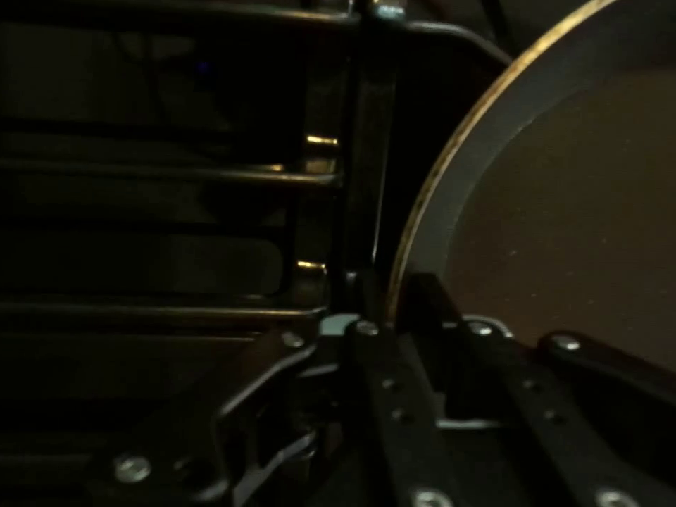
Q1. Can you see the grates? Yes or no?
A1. Yes.

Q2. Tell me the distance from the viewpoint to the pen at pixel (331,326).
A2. I'd need a view that shows the pen, and this one doesn't.

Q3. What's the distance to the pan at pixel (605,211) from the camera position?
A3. Around 187 mm.

